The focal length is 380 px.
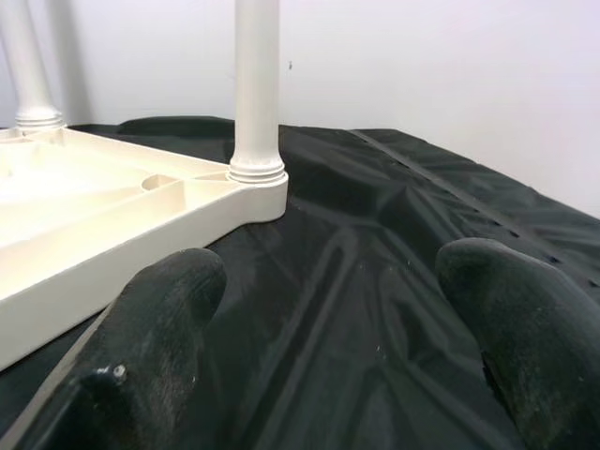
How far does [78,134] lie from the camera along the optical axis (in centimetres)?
45.7

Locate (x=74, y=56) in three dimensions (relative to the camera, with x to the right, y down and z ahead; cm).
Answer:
(-34.4, -25.2, 57.9)

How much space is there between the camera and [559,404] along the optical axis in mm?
60

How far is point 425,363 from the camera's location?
0.188m

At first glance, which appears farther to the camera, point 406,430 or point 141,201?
point 141,201

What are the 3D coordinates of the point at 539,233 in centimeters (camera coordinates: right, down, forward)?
(22.0, 1.2, 34.0)

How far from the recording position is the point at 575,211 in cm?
38.9

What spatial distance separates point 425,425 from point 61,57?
26.87 inches

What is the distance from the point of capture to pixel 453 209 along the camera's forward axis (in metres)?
0.357

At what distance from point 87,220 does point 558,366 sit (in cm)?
24.8

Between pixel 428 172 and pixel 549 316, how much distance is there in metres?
0.438

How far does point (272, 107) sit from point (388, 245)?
0.146m

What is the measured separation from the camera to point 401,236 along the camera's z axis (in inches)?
11.88

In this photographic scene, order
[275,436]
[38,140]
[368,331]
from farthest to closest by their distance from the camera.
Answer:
[38,140] > [368,331] > [275,436]

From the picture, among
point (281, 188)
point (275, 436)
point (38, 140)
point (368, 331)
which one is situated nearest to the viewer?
point (275, 436)

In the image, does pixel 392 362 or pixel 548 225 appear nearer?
pixel 392 362

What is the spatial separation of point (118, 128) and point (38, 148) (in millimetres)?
183

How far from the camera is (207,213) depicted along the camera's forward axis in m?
0.262

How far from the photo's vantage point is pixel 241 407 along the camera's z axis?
0.516 ft

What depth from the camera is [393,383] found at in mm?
175

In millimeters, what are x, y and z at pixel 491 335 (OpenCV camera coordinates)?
(40, 24, 78)

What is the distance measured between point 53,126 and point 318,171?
1.112ft

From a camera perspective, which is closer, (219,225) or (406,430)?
(406,430)
